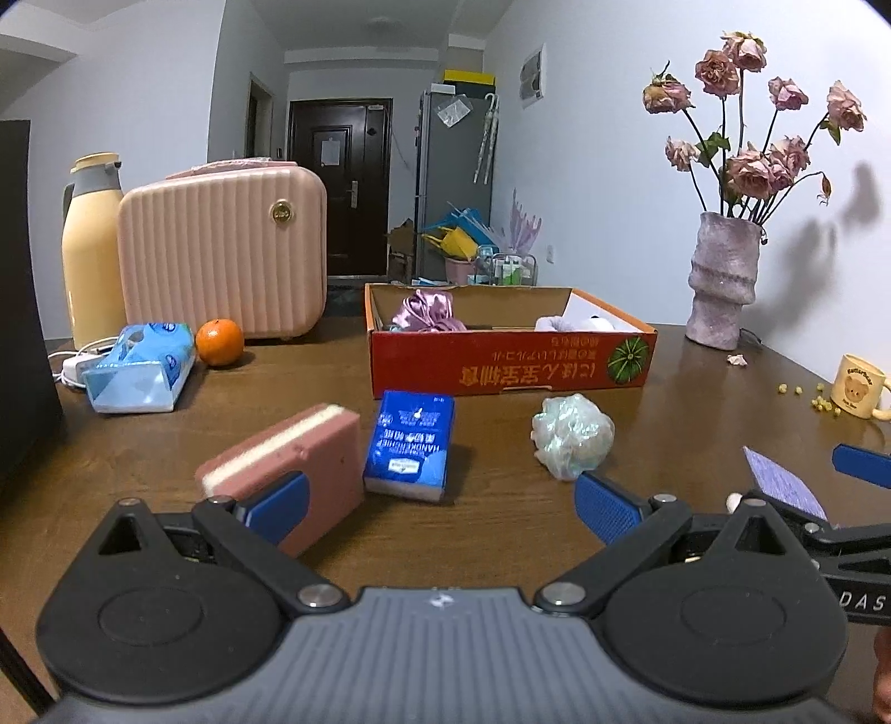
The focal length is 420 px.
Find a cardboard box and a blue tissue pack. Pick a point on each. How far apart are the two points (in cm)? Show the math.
Cardboard box: at (502, 353), depth ≈ 41.3 cm
Blue tissue pack: at (412, 431), depth ≈ 28.7 cm
Gap across the image ≈ 10.0 cm
Depth gap = 41.3 − 28.7 = 12.6 cm
Distance = √(gap across the image² + depth gap²) = √(10.0² + 12.6²) = 16.1 cm
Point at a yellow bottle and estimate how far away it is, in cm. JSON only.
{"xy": [94, 267], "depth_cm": 44.4}
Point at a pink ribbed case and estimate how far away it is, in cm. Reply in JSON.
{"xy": [205, 250], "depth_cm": 46.4}
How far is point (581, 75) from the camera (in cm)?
142.9
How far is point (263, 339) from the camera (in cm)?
55.7
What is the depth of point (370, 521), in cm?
25.7
